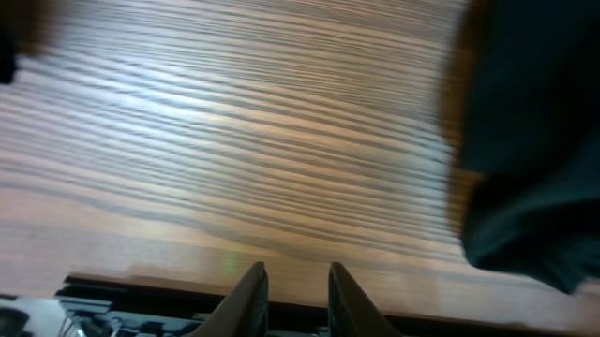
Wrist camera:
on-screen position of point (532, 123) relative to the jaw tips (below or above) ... above
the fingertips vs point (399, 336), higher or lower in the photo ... higher
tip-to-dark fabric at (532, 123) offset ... 122 mm to the right; 25 mm up; 82 mm forward
